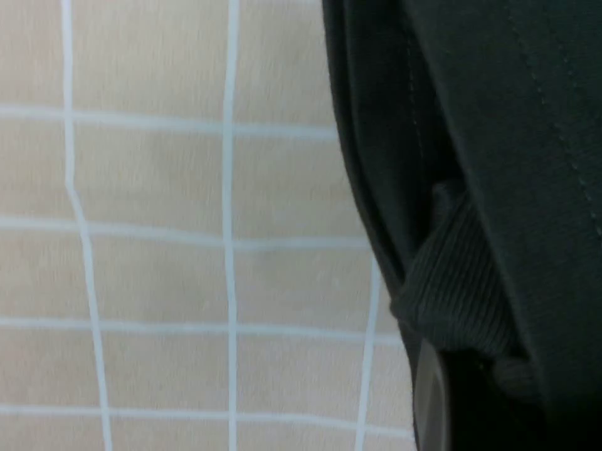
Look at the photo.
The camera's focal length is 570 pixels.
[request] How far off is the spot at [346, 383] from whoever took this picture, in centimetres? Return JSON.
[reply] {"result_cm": 20.7}
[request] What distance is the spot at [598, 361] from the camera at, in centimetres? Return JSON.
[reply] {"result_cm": 9.5}
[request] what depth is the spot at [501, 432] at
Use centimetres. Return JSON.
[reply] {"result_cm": 8.1}
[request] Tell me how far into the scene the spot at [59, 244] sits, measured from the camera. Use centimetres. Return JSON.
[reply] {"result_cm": 18.2}
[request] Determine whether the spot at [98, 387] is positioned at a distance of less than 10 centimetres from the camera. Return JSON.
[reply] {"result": false}
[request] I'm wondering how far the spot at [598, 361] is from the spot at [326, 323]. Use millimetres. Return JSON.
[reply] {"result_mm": 110}
